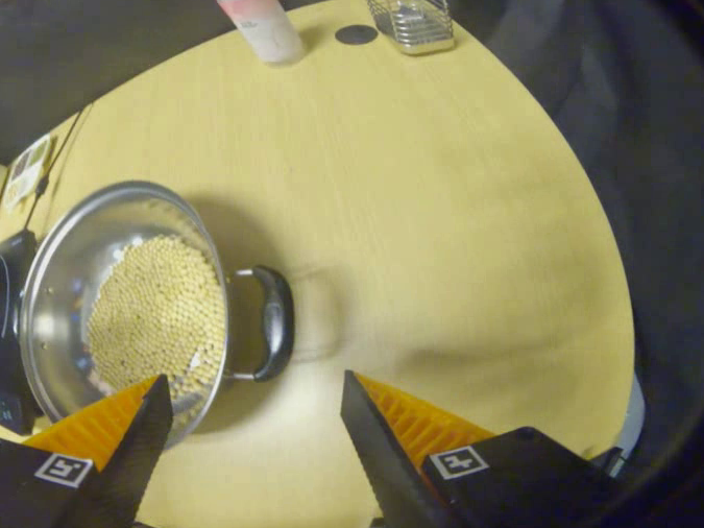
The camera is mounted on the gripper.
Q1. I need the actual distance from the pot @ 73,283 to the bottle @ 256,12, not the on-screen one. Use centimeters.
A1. 40.3 centimeters.

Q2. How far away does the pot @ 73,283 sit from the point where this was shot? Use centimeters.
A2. 27.3 centimeters.

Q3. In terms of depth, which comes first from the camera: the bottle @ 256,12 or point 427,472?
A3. Point 427,472.

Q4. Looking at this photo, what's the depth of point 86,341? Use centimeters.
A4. 27.7 centimeters.

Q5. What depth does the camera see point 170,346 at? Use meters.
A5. 0.267 meters.

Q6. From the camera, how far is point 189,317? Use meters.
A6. 0.268 meters.

